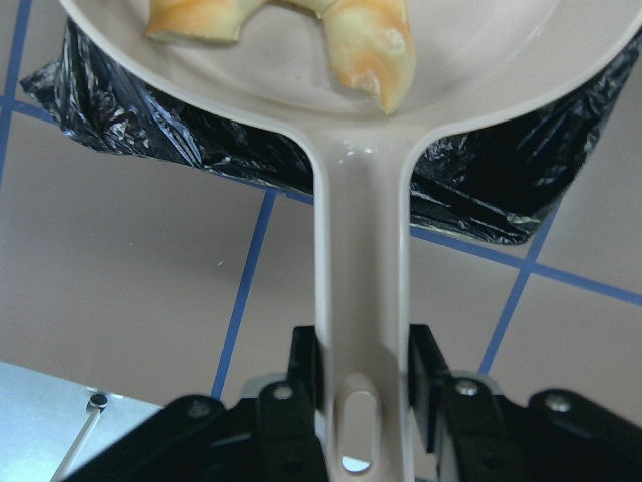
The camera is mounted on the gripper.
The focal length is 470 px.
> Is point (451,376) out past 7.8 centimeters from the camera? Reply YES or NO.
YES
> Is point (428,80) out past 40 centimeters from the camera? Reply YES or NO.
NO
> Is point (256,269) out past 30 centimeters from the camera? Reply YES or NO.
YES
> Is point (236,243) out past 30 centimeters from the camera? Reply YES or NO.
YES
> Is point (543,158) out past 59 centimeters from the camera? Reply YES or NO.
NO
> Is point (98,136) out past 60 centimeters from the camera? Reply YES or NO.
NO
